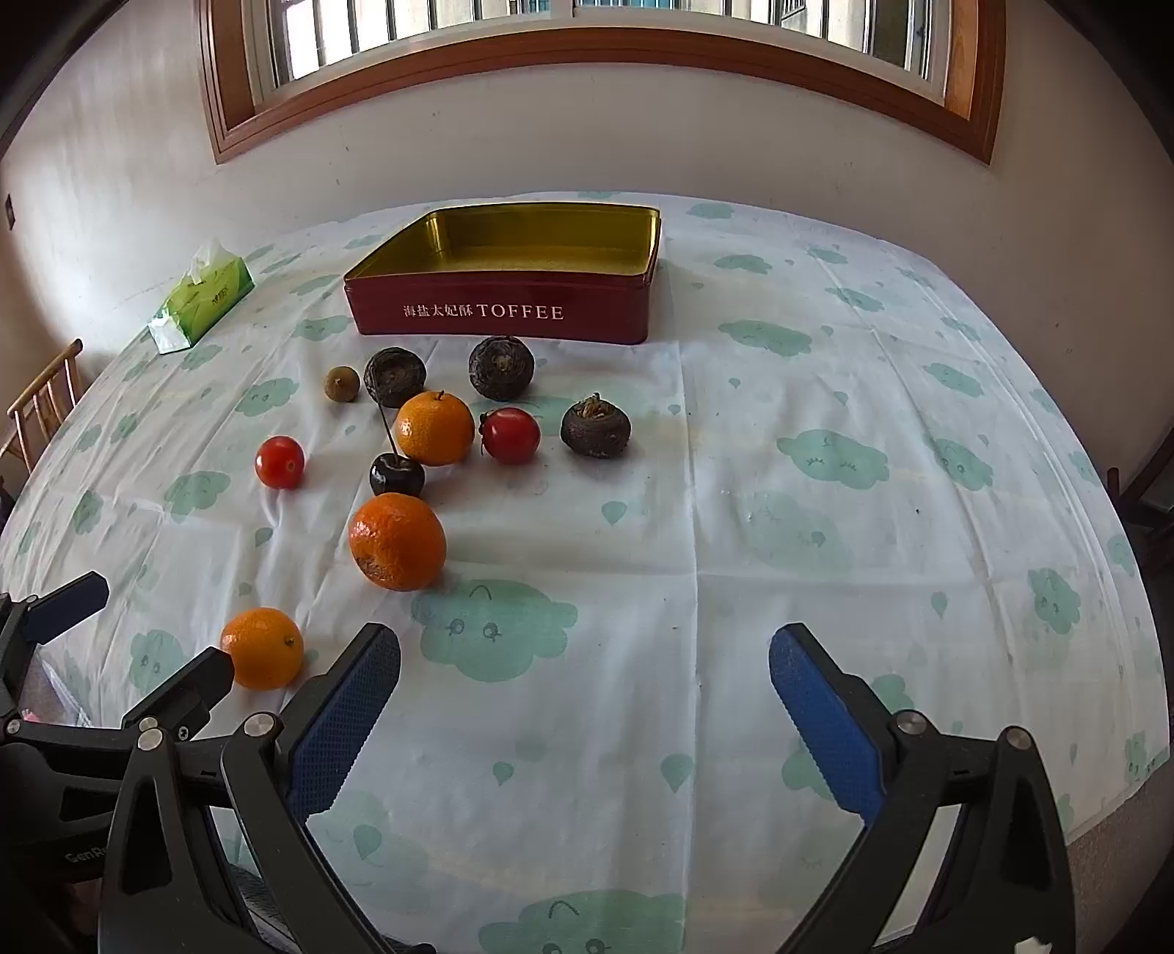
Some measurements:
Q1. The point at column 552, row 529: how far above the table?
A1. 0.0cm.

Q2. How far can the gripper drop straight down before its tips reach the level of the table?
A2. 4.4cm.

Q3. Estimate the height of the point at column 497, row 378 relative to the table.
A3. 1.6cm.

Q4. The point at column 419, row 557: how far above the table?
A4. 2.5cm.

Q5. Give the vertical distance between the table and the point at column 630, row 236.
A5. 1.9cm.

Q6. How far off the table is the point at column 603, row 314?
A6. 2.2cm.

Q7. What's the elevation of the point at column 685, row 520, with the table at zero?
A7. 0.0cm.

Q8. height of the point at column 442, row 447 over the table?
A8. 2.0cm.

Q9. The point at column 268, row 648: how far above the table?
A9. 2.3cm.

